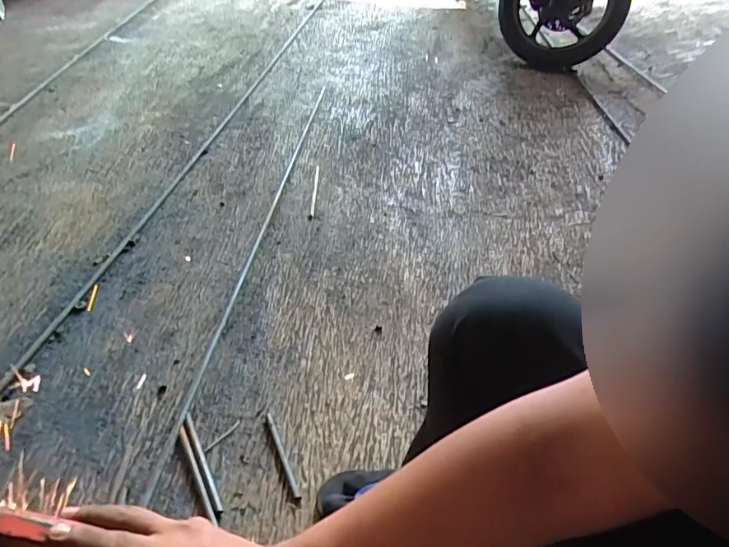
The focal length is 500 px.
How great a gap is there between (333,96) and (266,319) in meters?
1.079

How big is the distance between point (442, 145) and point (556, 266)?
0.593 m

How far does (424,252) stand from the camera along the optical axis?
3.740ft

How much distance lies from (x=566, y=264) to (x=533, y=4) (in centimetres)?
148.3

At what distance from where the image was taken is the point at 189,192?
4.339 feet

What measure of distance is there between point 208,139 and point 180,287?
0.655 meters

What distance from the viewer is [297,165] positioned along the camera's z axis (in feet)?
4.651

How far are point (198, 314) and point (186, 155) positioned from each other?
655 millimetres

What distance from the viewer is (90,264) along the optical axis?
3.662 feet

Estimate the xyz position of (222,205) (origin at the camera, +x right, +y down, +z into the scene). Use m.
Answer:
(-0.367, -0.177, 1.284)

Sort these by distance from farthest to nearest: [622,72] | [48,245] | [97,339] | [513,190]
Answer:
1. [622,72]
2. [513,190]
3. [48,245]
4. [97,339]

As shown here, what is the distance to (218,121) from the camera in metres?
1.627

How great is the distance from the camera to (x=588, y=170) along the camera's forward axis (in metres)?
1.434

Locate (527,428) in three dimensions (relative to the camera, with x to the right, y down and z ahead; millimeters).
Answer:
(95, 91, 291)

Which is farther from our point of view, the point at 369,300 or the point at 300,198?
the point at 300,198

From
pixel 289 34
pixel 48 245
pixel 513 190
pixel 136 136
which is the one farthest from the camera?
pixel 289 34

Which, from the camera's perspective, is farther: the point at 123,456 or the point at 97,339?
the point at 97,339

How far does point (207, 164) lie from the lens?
4.626ft

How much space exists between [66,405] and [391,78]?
63.21 inches

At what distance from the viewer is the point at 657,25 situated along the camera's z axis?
81.78 inches

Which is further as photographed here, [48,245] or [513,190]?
[513,190]

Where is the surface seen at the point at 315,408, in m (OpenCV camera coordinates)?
(-0.084, 0.232, 0.854)

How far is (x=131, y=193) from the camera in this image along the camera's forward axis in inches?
51.85
